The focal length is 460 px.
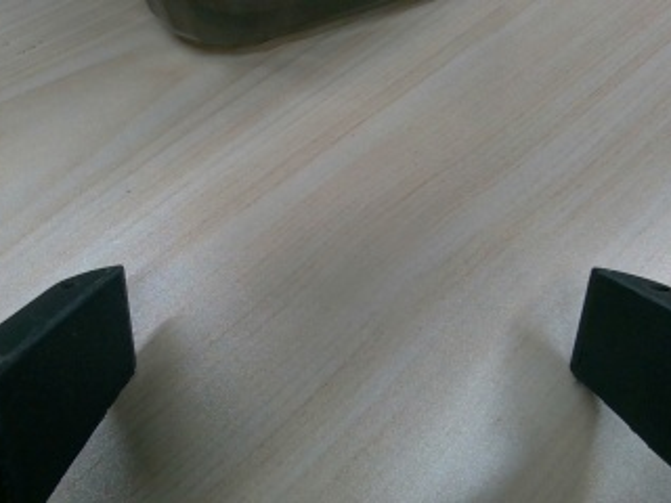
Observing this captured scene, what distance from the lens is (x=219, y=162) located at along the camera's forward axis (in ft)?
0.404

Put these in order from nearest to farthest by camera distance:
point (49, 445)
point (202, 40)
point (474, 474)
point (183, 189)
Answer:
point (49, 445) → point (474, 474) → point (183, 189) → point (202, 40)

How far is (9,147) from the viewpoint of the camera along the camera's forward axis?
122 mm

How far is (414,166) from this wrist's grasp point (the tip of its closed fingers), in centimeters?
3.7

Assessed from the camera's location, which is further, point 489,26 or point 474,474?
point 489,26

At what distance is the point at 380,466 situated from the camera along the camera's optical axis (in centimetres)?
9.2

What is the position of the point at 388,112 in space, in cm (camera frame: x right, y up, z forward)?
(1.5, 4.1, 13.3)

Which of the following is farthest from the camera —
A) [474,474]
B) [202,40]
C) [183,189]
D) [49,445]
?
[202,40]

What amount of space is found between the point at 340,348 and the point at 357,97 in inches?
2.98

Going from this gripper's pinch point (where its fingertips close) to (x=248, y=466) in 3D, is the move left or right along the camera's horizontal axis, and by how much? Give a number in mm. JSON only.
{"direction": "left", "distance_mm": 21}

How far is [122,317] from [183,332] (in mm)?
24

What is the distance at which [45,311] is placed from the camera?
65 mm

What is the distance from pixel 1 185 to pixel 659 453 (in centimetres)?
15.5

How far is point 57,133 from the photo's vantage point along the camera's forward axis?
125 millimetres

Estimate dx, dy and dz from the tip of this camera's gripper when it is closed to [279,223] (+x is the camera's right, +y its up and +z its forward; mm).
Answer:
(-18, 15, 2)

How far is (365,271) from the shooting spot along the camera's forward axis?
111mm

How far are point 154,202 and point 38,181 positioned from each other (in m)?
0.033

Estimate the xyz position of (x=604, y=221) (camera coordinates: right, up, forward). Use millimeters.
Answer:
(69, 8, 121)

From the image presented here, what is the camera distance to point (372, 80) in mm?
139

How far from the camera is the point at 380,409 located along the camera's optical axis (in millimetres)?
97

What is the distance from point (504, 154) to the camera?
129 millimetres

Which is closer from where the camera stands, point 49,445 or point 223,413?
point 49,445

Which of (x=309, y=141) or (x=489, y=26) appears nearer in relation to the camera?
(x=309, y=141)

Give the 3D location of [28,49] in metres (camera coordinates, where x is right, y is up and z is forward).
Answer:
(-0.098, 0.065, 0.140)

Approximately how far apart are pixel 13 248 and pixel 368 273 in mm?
88

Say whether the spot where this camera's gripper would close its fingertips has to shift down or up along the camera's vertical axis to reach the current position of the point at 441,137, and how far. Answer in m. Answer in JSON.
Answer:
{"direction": "up", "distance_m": 0.040}

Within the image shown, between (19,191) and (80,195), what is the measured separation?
0.017 metres
